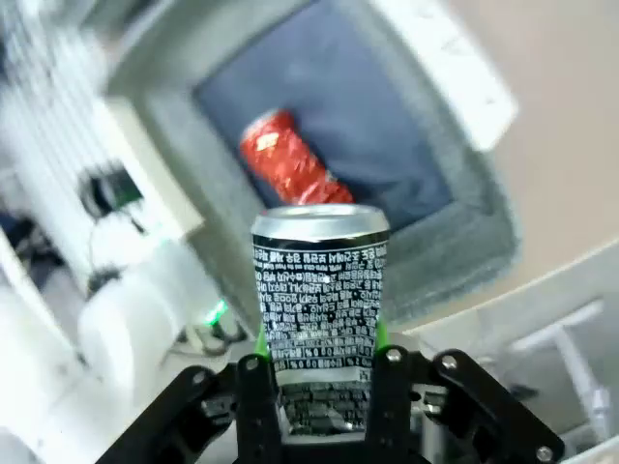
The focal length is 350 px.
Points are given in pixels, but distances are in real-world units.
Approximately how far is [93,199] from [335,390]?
1.666 feet

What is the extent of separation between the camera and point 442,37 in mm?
188

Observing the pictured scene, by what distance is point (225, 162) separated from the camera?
320 mm

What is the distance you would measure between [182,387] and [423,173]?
0.845 feet

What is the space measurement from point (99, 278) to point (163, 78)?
0.52 m

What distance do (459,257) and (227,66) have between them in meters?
0.26

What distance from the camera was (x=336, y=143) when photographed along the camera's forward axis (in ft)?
0.98

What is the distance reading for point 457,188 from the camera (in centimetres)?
28.5

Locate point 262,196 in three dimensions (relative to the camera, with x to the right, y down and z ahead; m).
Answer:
(-0.045, -0.040, 0.333)

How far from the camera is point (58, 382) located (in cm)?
22.9

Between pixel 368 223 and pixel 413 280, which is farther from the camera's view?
pixel 413 280

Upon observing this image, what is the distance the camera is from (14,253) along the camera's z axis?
570 mm

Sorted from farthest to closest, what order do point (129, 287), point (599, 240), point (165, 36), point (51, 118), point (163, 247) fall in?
point (51, 118)
point (163, 247)
point (129, 287)
point (599, 240)
point (165, 36)

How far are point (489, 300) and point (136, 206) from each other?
0.53m

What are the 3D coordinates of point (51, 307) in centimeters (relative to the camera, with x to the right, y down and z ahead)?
(-58.3, 15.7, 63.6)

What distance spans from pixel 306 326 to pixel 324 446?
0.130 feet

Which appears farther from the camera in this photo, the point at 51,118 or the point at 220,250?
the point at 51,118

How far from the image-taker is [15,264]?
1.851 ft

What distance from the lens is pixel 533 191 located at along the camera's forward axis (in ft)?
0.92

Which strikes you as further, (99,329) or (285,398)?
(99,329)

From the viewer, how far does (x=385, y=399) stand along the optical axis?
0.297ft

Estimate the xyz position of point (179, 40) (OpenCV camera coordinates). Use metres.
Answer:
(-0.112, -0.170, 0.255)

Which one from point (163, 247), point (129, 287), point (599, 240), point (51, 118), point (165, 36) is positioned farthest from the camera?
point (51, 118)
